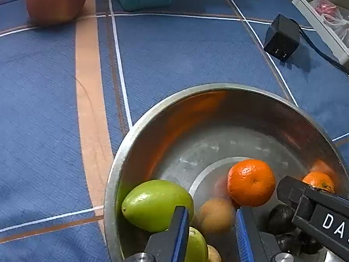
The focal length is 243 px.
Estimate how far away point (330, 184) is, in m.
0.21
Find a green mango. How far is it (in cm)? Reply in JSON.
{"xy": [156, 205], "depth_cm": 14.5}
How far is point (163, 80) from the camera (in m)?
0.23
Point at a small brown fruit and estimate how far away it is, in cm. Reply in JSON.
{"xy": [215, 215], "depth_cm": 18.6}
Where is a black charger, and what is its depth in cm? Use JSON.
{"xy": [281, 43], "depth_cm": 29.5}
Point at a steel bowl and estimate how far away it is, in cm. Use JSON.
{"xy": [162, 123], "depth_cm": 18.4}
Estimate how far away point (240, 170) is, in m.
0.19
